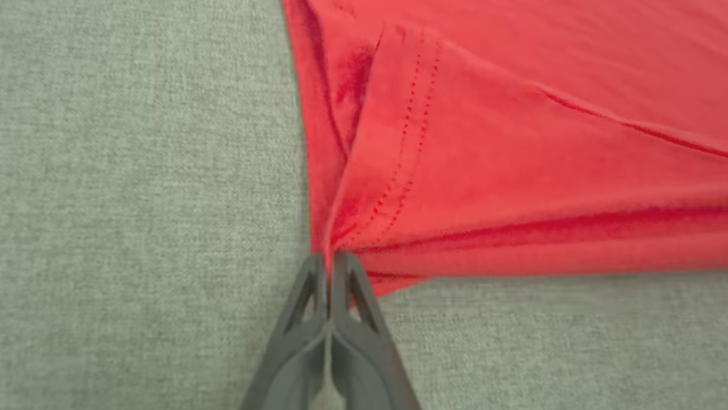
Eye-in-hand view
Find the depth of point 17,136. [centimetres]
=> I'd estimate 10.0 cm.
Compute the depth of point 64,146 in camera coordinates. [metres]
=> I'd estimate 0.103 m.
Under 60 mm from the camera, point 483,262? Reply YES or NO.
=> NO
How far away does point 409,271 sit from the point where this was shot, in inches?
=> Around 4.6 in.
